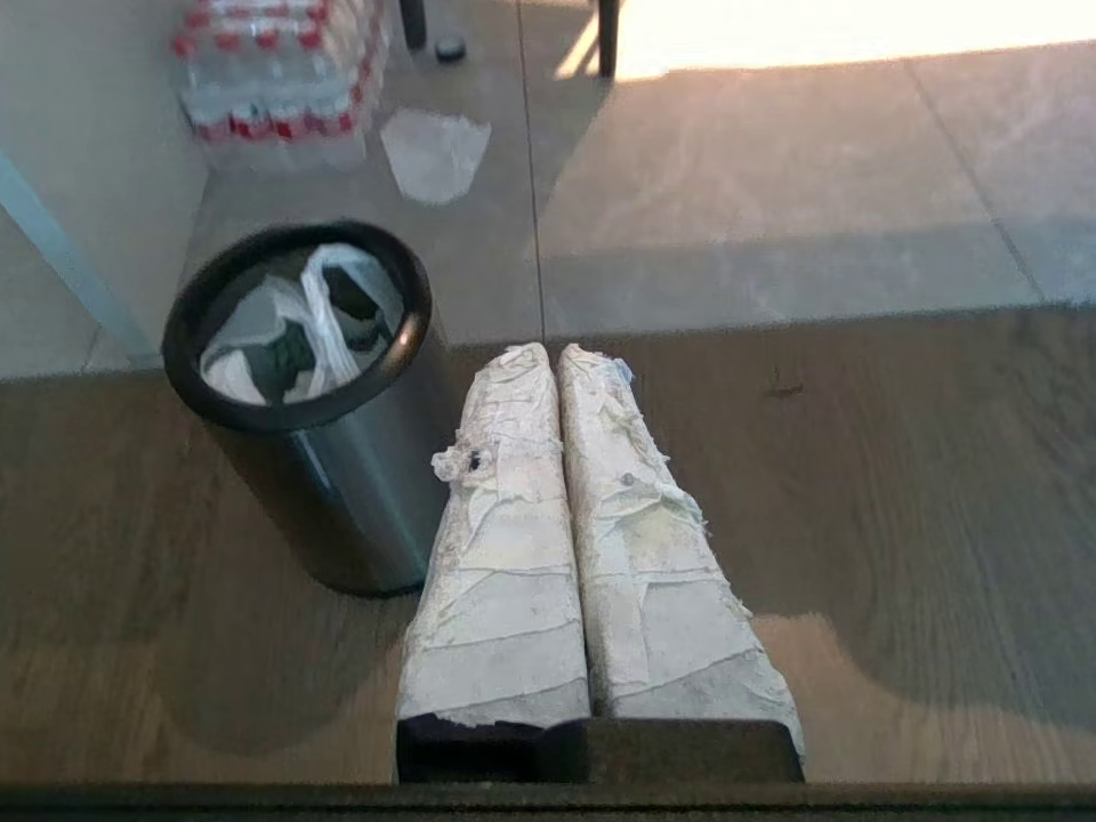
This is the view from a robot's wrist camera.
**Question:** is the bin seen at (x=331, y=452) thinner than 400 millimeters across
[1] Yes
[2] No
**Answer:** 1

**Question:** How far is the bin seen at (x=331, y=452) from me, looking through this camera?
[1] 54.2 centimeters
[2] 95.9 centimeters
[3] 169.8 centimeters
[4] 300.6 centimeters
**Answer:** 1

